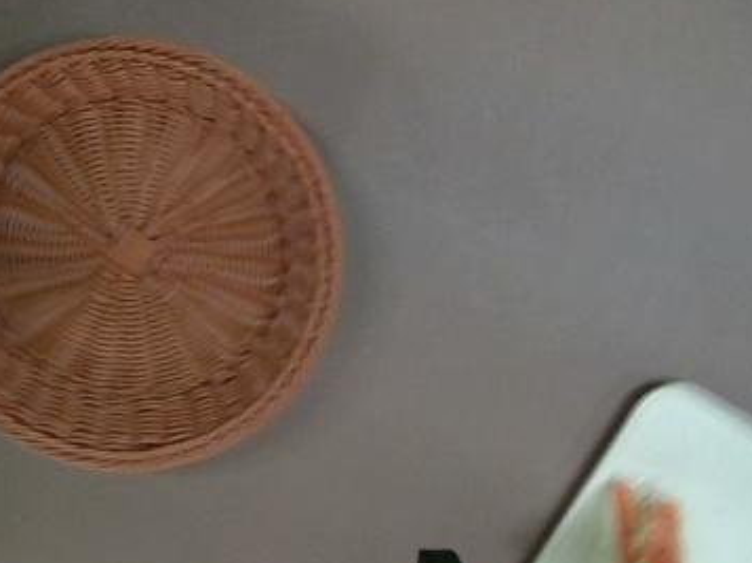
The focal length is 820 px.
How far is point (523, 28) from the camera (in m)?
0.589
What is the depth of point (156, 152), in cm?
57.1
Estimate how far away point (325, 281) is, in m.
0.557
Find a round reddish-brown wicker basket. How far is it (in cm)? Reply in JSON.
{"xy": [125, 233], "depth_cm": 57.9}
